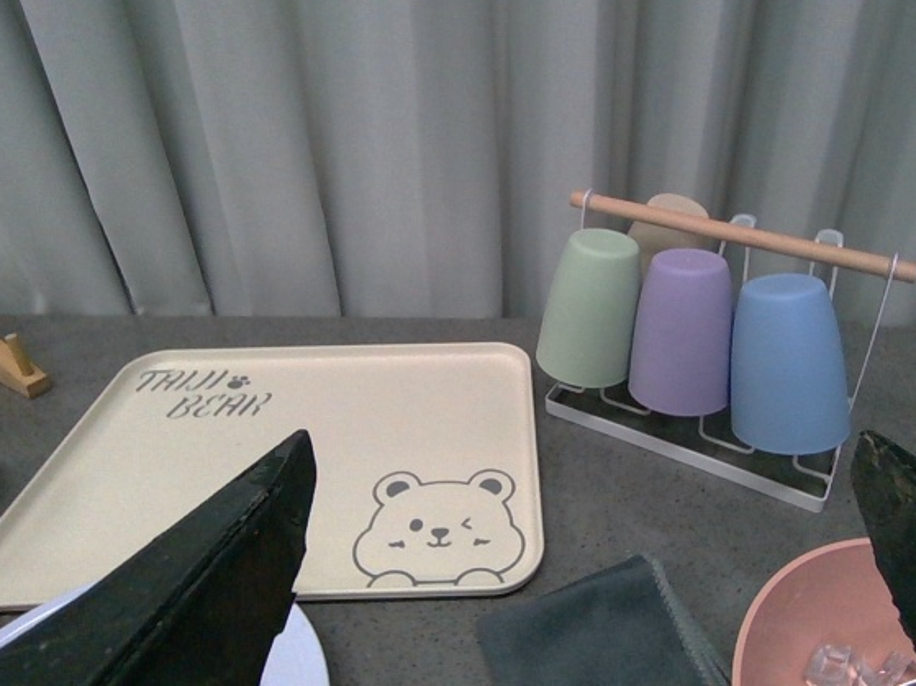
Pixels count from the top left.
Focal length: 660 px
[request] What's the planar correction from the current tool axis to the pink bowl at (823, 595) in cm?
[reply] Right 14.4 centimeters, then down 21.9 centimeters
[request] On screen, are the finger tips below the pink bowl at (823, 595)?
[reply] No
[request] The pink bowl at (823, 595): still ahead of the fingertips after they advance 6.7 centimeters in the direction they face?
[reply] Yes
